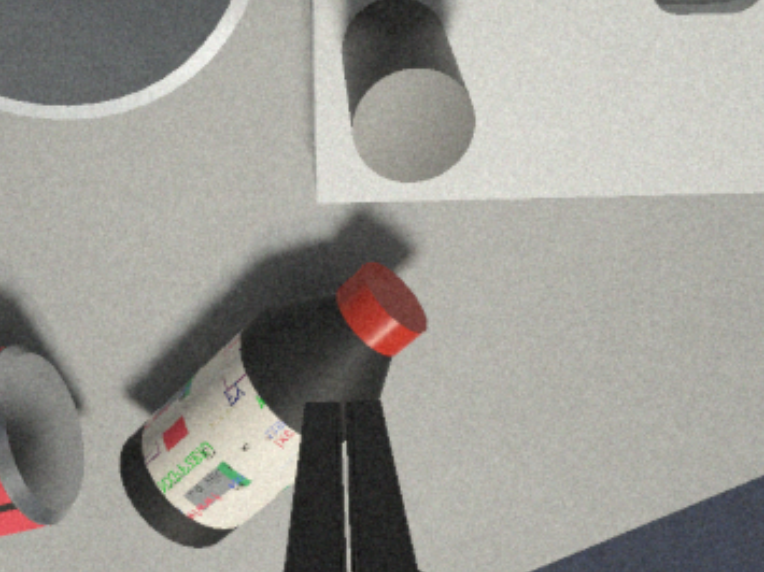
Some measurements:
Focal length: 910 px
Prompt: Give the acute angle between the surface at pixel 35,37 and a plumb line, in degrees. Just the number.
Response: 6

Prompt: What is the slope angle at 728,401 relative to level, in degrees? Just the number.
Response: 0

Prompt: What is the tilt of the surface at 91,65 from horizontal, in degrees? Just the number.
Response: 84

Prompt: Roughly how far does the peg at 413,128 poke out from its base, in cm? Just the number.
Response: 4.7

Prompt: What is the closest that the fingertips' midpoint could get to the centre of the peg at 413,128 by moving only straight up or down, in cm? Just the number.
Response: 2.7

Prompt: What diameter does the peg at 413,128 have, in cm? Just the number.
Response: 2.9

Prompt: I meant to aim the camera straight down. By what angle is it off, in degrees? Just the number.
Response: 36

